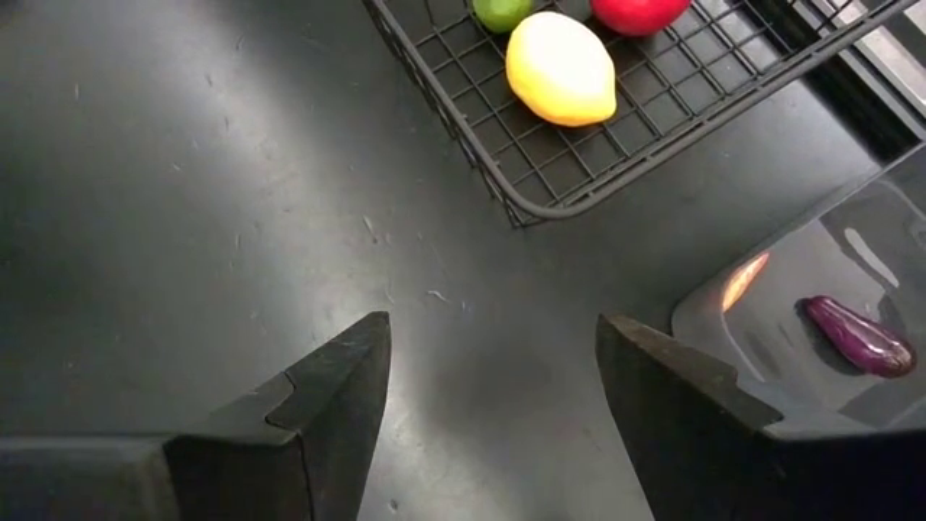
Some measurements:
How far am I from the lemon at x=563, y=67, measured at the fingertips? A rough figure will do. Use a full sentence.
The straight-line distance between the gripper tips and the lemon at x=563, y=67 is 220 mm.
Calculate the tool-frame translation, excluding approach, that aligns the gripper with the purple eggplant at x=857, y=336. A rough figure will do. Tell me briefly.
Go 217 mm right and 81 mm down.
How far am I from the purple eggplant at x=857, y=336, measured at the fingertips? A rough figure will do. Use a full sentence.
The straight-line distance between the gripper tips and the purple eggplant at x=857, y=336 is 271 mm.
